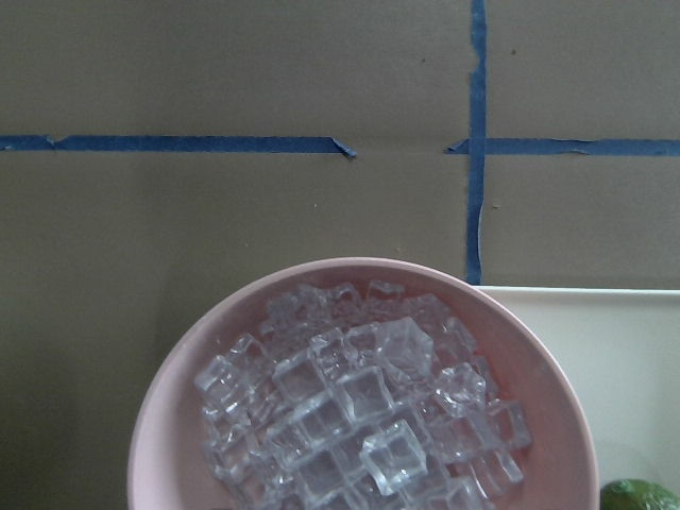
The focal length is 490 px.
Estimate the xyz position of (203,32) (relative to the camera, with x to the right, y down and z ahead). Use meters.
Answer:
(-0.087, -0.140, 0.310)

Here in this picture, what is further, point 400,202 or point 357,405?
point 400,202

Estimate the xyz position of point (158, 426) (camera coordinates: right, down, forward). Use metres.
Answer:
(-0.083, 0.079, 0.224)

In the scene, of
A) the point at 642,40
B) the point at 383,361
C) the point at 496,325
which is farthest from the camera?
the point at 642,40

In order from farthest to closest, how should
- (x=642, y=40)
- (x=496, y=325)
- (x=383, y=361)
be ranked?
(x=642, y=40) > (x=383, y=361) > (x=496, y=325)

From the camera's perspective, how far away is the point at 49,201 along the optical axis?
31.7 cm

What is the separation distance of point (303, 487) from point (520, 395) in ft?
0.392

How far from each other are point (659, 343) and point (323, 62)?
10.69 inches

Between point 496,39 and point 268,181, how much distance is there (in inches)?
6.57

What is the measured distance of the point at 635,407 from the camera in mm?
303

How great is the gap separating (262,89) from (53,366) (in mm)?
225

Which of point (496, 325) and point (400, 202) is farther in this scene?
point (400, 202)

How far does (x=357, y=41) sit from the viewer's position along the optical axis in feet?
1.007

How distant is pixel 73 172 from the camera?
31.6 centimetres

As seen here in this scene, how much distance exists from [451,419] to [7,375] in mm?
284

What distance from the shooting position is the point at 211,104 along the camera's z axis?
31.1 cm

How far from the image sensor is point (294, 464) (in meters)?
0.251

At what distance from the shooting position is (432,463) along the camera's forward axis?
252 mm

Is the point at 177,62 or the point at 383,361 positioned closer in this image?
the point at 383,361

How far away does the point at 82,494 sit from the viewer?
321 millimetres

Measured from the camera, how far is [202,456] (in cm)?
26.4

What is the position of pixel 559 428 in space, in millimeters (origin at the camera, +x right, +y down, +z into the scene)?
(98, 79, 221)

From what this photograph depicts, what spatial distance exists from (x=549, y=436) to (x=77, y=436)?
28.7 centimetres
